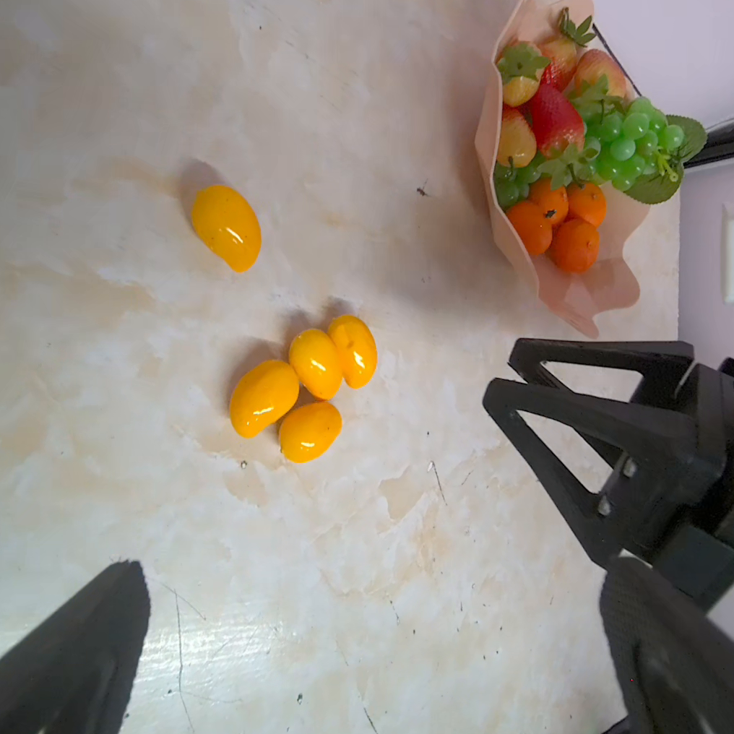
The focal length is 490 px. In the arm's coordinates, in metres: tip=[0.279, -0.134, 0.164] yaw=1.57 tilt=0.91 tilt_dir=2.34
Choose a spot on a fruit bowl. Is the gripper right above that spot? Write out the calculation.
Fruit bowl: pixel (577, 296)
Spot straight below the gripper: (128, 476)
Gap right in the image ≈ 0.339 m
Gap up in the image ≈ 0.100 m
Image right, in the arm's axes = (cos(yaw), sin(yaw)) = (cos(1.57), sin(1.57)) = (0.001, 1.000)
Image up, in the arm's axes = (-sin(yaw), cos(yaw)) = (-1.000, 0.001)
Move = gap right × image right + gap up × image up = 0.339 × (0.001, 1.000) + 0.100 × (-1.000, 0.001) = (-0.100, 0.339) m
Goal = tip + move = (0.279, -0.134) + (-0.100, 0.339) = (0.179, 0.205) m
Length of the move = √((-0.100)² + 0.339²) = 0.353 m
Lined up (within 0.02 m)? 0.353 ≥ 0.02, so no
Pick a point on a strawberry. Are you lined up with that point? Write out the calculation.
Strawberry: pixel (563, 43)
Spot straight below the gripper: (128, 476)
Gap right in the image ≈ 0.282 m
Gap up in the image ≈ 0.276 m
Image right, in the arm's axes = (cos(yaw), sin(yaw)) = (cos(1.57), sin(1.57)) = (0.001, 1.000)
Image up, in the arm's axes = (-sin(yaw), cos(yaw)) = (-1.000, 0.001)
Move = gap right × image right + gap up × image up = 0.282 × (0.001, 1.000) + 0.276 × (-1.000, 0.001) = (-0.276, 0.282) m
Goal = tip + move = (0.279, -0.134) + (-0.276, 0.282) = (0.003, 0.148) m
Length of the move = √((-0.276)² + 0.282²) = 0.395 m
Lined up (within 0.02 m)? 0.395 ≥ 0.02, so no
